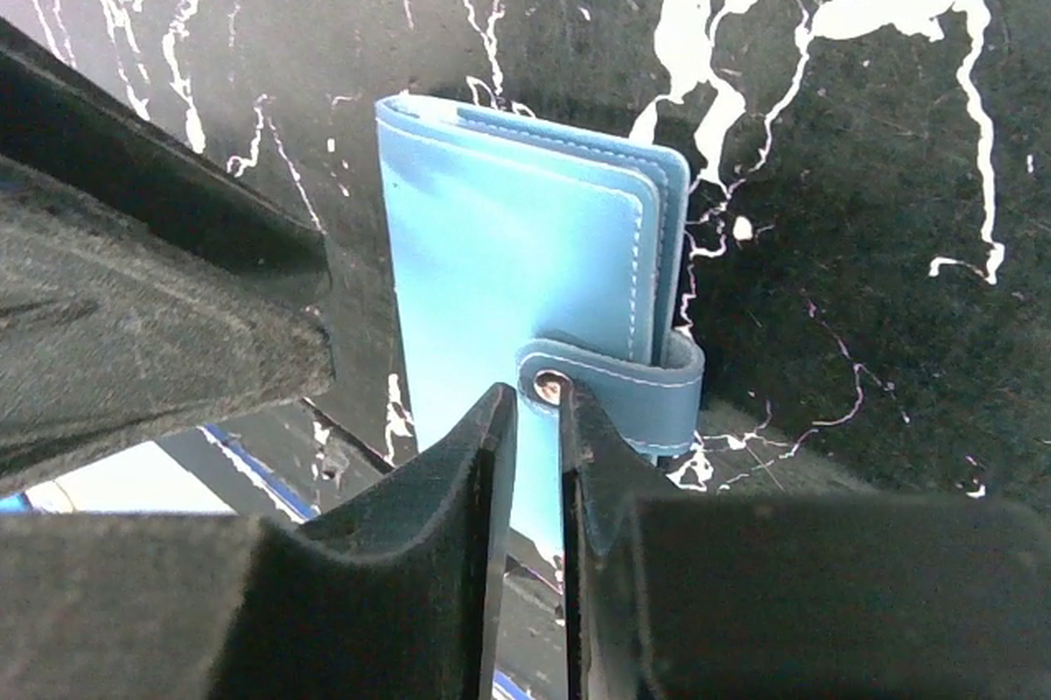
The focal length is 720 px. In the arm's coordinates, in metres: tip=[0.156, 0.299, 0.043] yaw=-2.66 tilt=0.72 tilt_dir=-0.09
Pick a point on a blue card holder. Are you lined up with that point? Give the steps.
Blue card holder: at (532, 205)
Where the gripper would land, going straight down: (553, 380)
Error right in the image ~ -0.006 m
Error up in the image ~ 0.037 m
Image right, in the arm's axes = (cos(yaw), sin(yaw)) = (cos(-2.66), sin(-2.66)) = (-0.886, -0.463)
Image up, in the arm's axes = (-sin(yaw), cos(yaw)) = (0.463, -0.886)
Move = error right * image right + error up * image up = -0.006 * (-0.886, -0.463) + 0.037 * (0.463, -0.886) = (0.022, -0.030) m
Goal = tip + move = (0.156, 0.299) + (0.022, -0.030) = (0.178, 0.269) m
Length of the move = sqrt(0.022**2 + (-0.030)**2) = 0.037 m
Lined up (within 0.02 m)? 0.037 >= 0.02, so no
